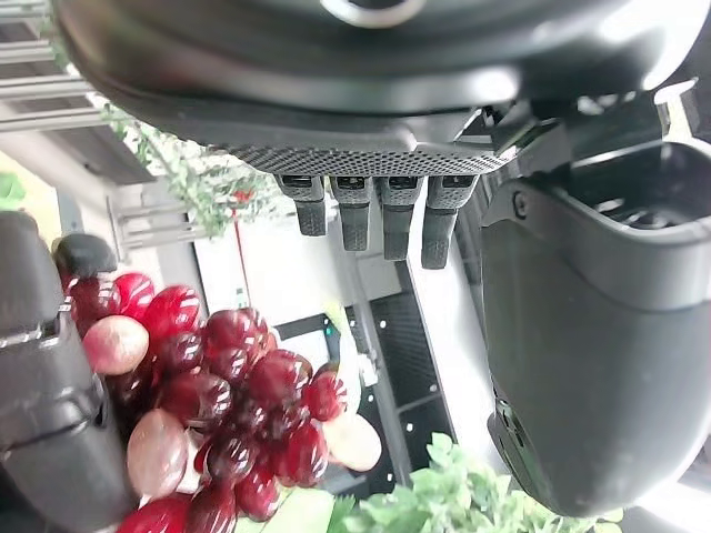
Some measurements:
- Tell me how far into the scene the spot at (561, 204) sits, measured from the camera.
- Estimated at 6.3cm.
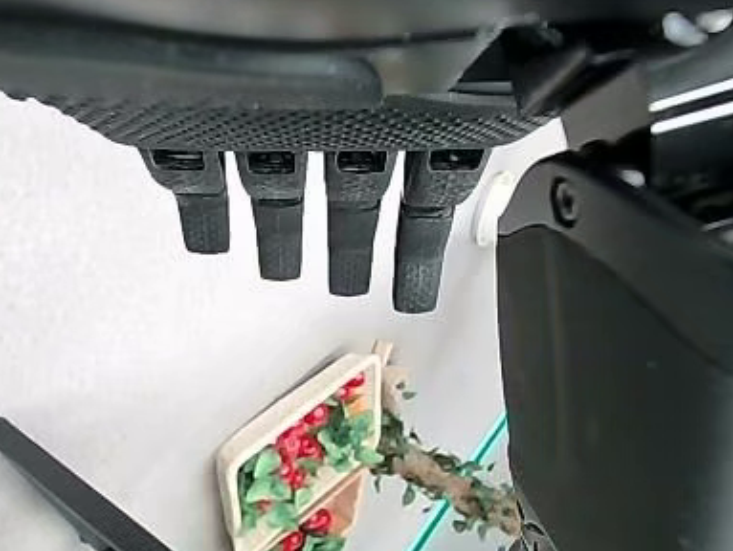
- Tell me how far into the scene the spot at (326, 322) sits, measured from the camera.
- Estimated at 131.6cm.
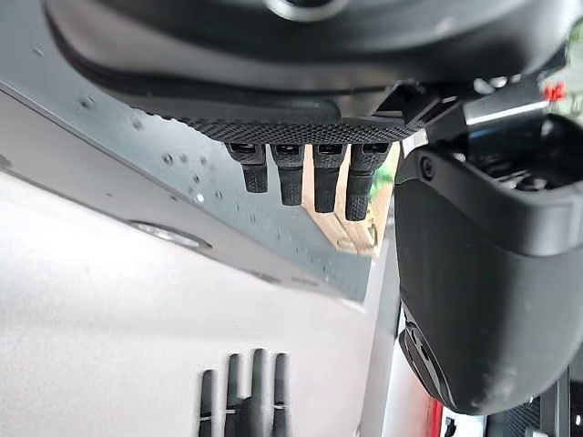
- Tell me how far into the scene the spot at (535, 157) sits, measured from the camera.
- Estimated at 6.3cm.
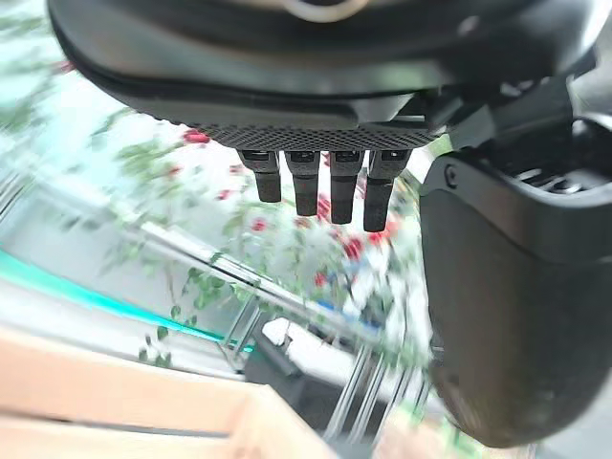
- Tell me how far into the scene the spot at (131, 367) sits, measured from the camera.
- Estimated at 30.9cm.
